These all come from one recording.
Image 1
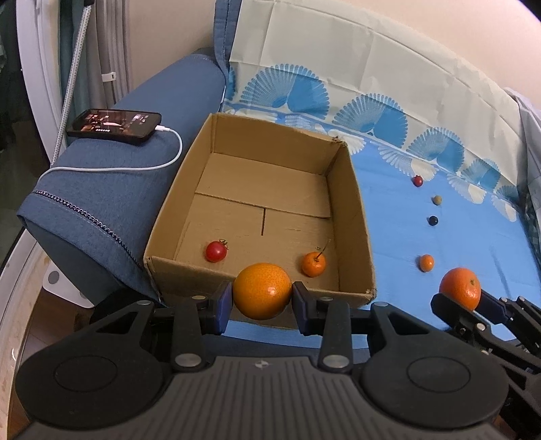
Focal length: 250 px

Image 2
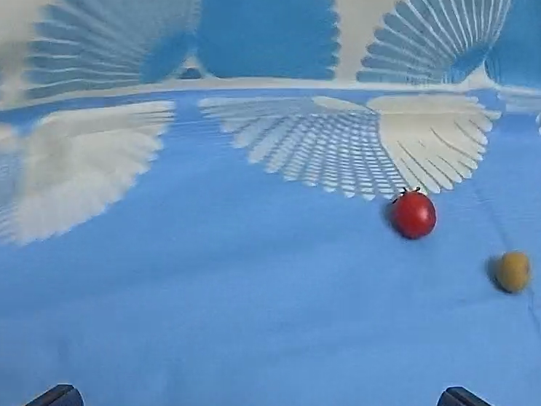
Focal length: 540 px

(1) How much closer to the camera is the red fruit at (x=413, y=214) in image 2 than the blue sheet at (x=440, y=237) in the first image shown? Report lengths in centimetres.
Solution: 16.6 centimetres.
